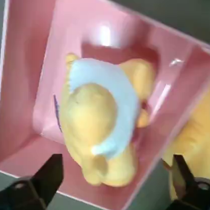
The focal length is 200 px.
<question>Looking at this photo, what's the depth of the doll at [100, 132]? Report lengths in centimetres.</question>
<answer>Looking through the camera, the doll at [100, 132] is about 23.2 cm away.</answer>
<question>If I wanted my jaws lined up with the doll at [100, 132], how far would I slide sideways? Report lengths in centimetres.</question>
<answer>Seen from the wrist camera, the doll at [100, 132] is offset from the fingertips by 2.7 cm to the left.</answer>
